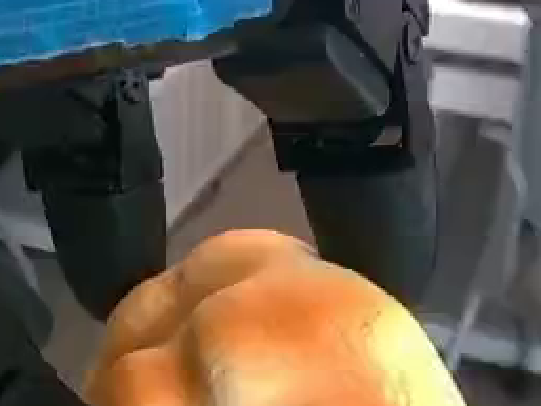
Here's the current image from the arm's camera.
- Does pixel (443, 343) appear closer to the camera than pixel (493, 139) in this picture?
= no
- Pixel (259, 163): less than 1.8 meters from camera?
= no
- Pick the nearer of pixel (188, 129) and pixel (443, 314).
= pixel (443, 314)
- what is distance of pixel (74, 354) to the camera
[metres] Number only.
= 1.54
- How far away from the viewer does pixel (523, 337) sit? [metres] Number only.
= 1.55
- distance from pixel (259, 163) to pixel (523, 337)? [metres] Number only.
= 1.00
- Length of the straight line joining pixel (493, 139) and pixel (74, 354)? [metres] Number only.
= 0.89
